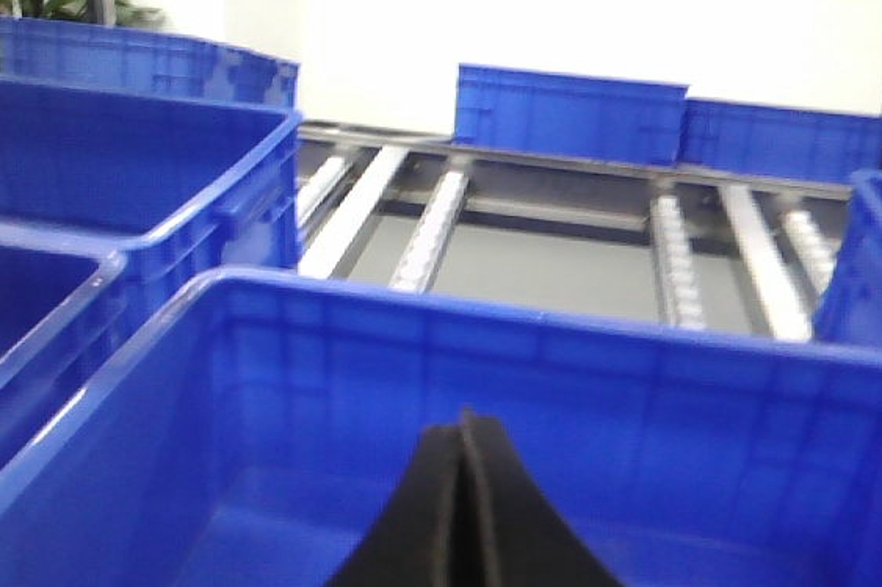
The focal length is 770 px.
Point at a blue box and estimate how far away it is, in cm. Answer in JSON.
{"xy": [122, 58], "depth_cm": 155.9}
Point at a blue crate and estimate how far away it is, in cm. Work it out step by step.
Position in the image: (567, 115)
Edge pixels: (456, 104), (680, 127)
Size in the image = √((680 − 456)² + (127 − 104)²) = 225 px
Physical size ≈ 42.5 cm
Depth = focal length × physical size / size in the image = 770 × 42.5 / 225 = 145.4 cm
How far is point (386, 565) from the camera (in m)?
0.076
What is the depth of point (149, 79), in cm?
156.7
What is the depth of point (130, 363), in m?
0.398
